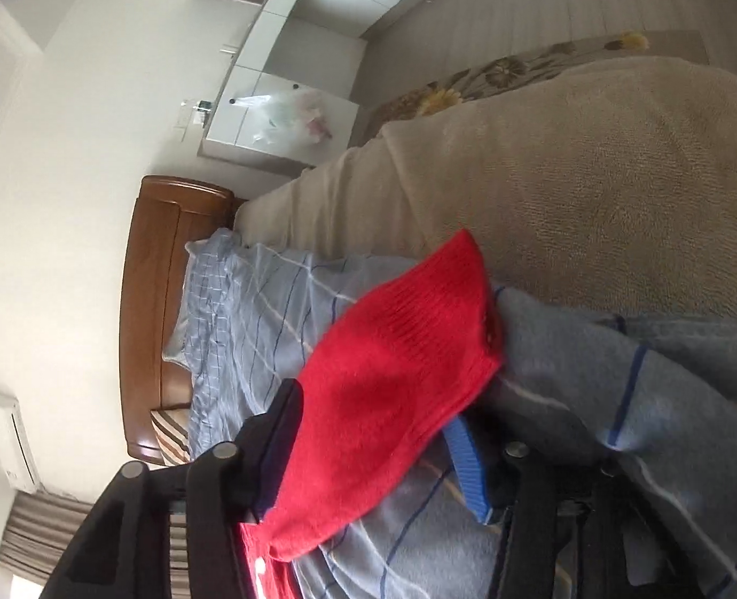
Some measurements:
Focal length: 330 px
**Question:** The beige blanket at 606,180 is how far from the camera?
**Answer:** about 8 centimeters

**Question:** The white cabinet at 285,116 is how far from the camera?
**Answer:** about 125 centimeters

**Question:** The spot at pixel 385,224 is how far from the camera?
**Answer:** about 21 centimeters

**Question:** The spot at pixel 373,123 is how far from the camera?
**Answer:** about 142 centimeters

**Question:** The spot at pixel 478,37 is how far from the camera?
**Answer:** about 83 centimeters

